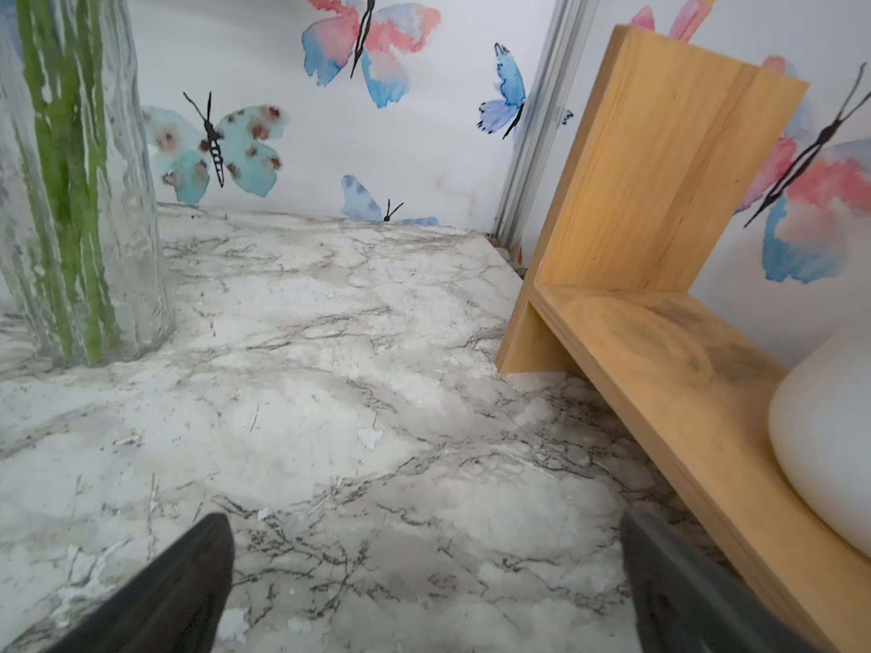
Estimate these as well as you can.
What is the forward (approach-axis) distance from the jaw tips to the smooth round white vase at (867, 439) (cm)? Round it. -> Around 5 cm.
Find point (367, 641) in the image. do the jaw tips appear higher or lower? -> Higher.
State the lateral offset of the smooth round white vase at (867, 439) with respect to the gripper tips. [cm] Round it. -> 16 cm to the right.
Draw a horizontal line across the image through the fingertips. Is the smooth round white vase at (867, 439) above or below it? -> Above.
